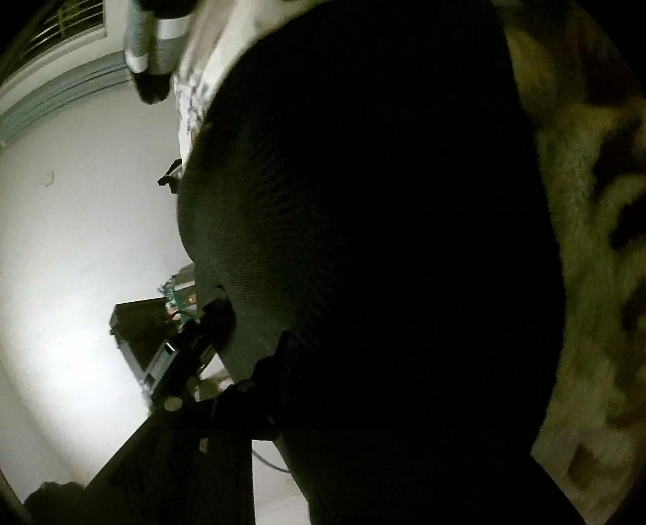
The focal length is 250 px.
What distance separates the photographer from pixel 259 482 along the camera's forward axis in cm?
176.8

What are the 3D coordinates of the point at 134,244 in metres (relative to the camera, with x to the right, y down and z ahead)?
(-1.377, -0.217, 1.431)

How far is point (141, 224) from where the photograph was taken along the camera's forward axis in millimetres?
1439

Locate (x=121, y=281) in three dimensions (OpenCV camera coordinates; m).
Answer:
(-1.496, 0.054, 1.405)

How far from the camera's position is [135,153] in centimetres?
128.3

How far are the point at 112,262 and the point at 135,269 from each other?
0.693ft

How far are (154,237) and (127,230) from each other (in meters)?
0.235

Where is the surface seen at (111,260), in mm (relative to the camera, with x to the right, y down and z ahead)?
(-1553, -99, 1342)

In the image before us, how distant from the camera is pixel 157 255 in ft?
5.083

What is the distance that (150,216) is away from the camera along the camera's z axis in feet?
4.819

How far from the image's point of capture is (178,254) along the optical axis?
1638 mm

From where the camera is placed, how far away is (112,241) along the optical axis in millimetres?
1324

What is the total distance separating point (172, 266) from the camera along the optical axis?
1627mm

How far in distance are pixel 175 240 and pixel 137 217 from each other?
36.4 cm

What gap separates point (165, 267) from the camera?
1.597 meters

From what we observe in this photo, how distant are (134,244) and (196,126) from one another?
1.605 meters
